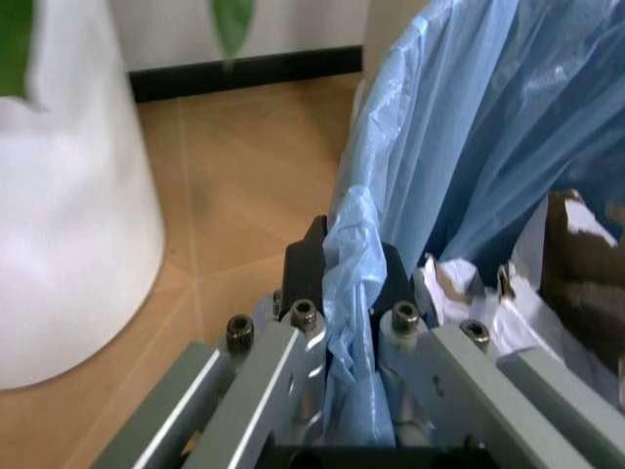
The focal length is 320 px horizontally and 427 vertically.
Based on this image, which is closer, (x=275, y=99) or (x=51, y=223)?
(x=51, y=223)

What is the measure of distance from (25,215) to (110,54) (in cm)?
15.3

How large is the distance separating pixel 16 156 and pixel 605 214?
0.45 m

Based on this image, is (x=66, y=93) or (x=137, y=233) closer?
(x=66, y=93)

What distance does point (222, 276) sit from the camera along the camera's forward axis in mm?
557

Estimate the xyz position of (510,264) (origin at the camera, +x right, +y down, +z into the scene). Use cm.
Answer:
(13.3, 1.4, 21.0)

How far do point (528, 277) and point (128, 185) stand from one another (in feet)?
1.42

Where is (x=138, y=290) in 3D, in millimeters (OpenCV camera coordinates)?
(-263, 63, 483)

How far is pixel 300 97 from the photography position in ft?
2.75

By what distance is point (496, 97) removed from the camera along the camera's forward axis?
6.62 inches

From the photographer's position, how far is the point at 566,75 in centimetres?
15.6

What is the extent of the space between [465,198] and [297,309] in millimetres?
157

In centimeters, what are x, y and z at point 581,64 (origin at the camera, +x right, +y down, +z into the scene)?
(13.1, -6.2, 15.2)

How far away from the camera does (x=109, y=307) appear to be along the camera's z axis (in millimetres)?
446

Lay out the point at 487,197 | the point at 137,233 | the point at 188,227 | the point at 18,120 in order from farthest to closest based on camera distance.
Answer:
the point at 188,227 > the point at 137,233 > the point at 18,120 > the point at 487,197

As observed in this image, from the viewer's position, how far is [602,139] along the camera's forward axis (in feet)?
0.56

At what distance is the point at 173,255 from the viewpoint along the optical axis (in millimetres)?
567

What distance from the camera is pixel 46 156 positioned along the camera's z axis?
300 millimetres

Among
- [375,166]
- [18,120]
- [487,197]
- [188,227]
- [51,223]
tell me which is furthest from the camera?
[188,227]

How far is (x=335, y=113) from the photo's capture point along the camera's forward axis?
2.680 ft

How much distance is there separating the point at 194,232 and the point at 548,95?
554mm

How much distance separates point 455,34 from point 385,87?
5.3cm

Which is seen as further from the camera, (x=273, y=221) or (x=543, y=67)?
(x=273, y=221)
